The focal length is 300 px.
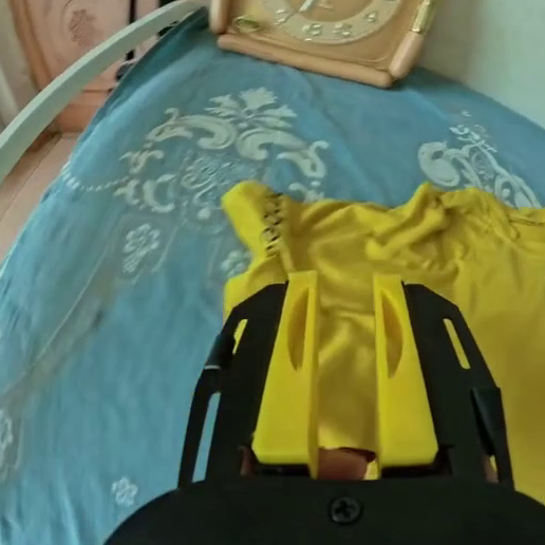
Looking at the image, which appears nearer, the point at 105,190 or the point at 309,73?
the point at 105,190

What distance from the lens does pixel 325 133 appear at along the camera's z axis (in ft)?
1.348

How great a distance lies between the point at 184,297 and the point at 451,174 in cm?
41.3

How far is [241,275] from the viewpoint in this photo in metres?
0.303

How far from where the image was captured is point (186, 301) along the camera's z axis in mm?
295

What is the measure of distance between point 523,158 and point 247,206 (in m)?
0.551

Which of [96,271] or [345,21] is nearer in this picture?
[96,271]

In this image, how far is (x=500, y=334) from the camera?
274mm

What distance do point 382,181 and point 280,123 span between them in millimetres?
177

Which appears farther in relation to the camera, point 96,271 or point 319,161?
point 319,161

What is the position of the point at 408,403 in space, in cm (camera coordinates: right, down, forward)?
(3.3, 3.3, 6.4)

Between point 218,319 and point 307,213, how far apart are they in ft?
0.486

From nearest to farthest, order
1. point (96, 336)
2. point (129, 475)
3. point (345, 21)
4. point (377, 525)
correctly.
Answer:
1. point (377, 525)
2. point (129, 475)
3. point (96, 336)
4. point (345, 21)

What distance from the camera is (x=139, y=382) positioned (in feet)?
0.849

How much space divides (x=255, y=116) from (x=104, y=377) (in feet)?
1.283

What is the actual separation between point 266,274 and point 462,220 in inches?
10.60

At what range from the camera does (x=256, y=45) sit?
1.586 ft

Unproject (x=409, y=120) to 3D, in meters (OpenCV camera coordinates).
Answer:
(0.224, -0.269, 0.440)

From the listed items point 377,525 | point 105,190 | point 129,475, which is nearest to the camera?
point 377,525

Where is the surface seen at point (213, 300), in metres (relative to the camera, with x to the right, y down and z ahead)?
(-0.059, 0.027, 0.297)

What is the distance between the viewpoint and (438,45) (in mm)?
485

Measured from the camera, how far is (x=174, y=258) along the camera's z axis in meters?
0.316

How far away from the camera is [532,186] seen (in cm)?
39.1
